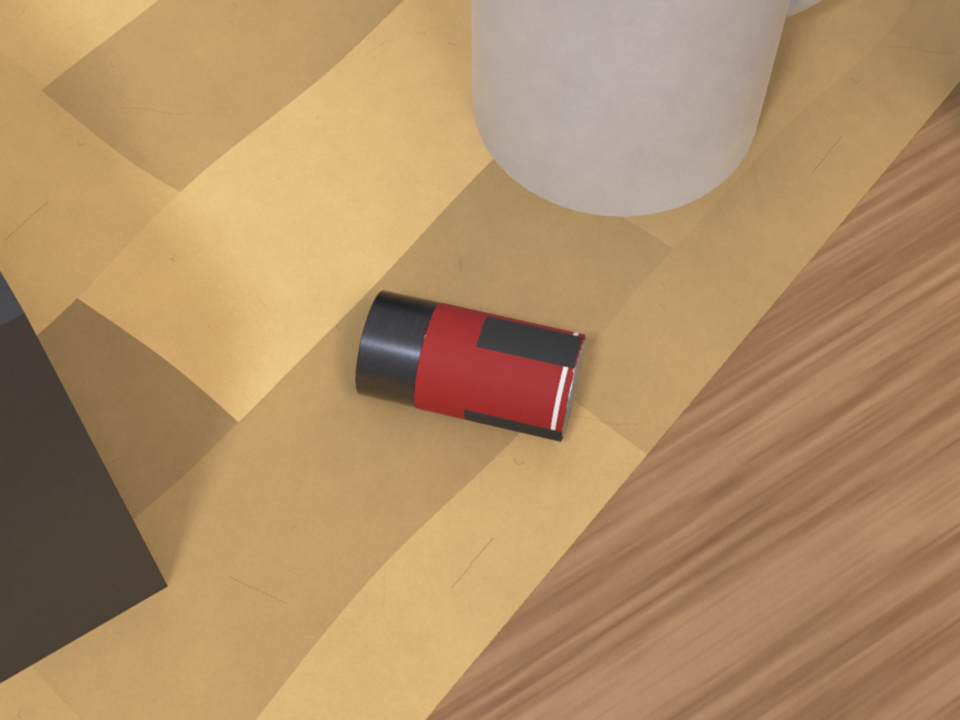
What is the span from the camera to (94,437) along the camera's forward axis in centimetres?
35.1

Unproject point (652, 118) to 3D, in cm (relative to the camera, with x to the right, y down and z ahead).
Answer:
(4.1, -5.8, 34.8)

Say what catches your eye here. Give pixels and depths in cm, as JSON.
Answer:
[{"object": "battery", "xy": [469, 364], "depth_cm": 33.3}]

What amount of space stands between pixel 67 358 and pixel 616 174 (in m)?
0.145

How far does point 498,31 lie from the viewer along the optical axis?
347mm

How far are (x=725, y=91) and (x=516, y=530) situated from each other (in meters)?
0.116

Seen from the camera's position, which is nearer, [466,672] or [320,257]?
[466,672]

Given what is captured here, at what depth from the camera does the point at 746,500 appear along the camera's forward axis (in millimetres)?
344

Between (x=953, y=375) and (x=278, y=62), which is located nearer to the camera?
(x=953, y=375)

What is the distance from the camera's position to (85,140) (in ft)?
1.296

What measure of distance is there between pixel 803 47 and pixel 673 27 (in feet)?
0.341

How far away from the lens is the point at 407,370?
33.5 centimetres

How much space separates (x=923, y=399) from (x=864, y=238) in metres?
0.048

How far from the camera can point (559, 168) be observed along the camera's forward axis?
1.217ft

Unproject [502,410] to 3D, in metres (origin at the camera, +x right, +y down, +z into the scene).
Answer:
(0.005, 0.012, 0.335)

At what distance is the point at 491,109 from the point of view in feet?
1.233

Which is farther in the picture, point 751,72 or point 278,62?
point 278,62

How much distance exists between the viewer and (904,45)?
41.2 cm
